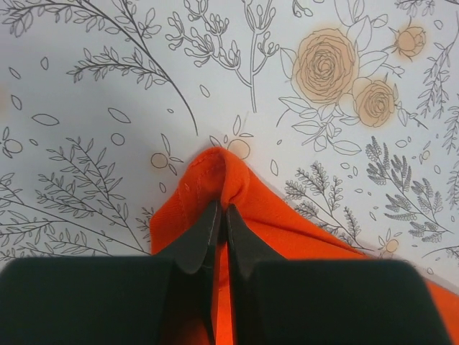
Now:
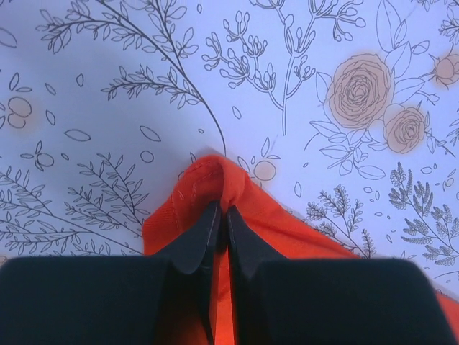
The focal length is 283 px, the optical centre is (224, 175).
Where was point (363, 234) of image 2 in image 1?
[346, 212]
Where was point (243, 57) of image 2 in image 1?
[206, 36]
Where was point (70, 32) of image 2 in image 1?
[32, 15]
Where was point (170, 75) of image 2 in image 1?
[135, 55]
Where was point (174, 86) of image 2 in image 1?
[140, 67]
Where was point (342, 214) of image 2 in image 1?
[321, 192]
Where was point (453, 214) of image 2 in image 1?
[434, 188]
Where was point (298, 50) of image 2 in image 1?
[260, 27]
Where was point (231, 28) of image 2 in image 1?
[192, 7]
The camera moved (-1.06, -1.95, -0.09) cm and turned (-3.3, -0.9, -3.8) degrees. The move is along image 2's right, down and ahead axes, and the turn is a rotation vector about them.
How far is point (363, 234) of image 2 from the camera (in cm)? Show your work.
Same point in image 1: (346, 212)
Lens distortion: small
With the camera's turn undone = (346, 212) rotated by (3.3, 0.9, 3.8) degrees = (348, 204)
Parallax in y = 204 - 234 = -30 px
Pixels from centre = 204 - 175 = 29 px
Depth = (focal length * move down - pixels from centre * move ahead) / parallax = (283 * (-1.95) - 29 * (-0.09)) / (-30) = (-551.85 - (-2.61)) / (-30) = -549.24 / (-30) = 18.3 cm
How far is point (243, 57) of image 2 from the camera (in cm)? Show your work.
Same point in image 1: (206, 36)
Lens distortion: small
With the camera's turn undone = (206, 36) rotated by (3.3, 0.9, 3.8) degrees = (220, 14)
Parallax in y = 14 - 57 = -43 px
Pixels from centre = 14 - 175 = -161 px
Depth = (focal length * move down - pixels from centre * move ahead) / parallax = (283 * (-1.95) - (-161) * (-0.09)) / (-43) = (-551.85 - 14.49) / (-43) = -566.34 / (-43) = 13.2 cm
